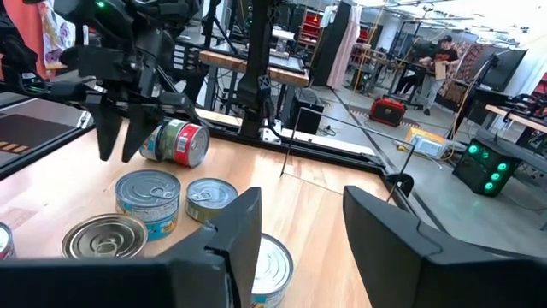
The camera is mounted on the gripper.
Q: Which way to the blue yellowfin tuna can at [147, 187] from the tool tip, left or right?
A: Left, no doubt.
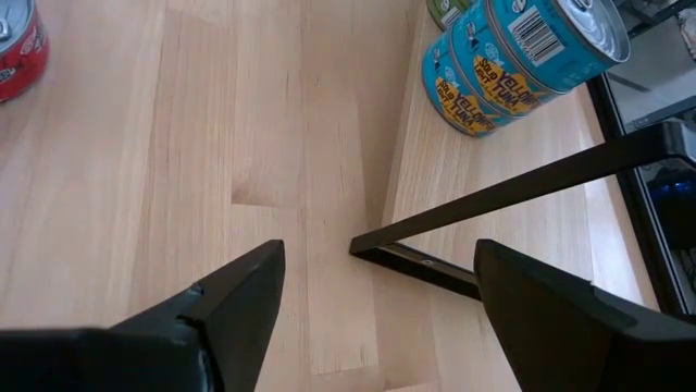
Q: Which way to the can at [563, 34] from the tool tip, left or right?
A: Right, no doubt.
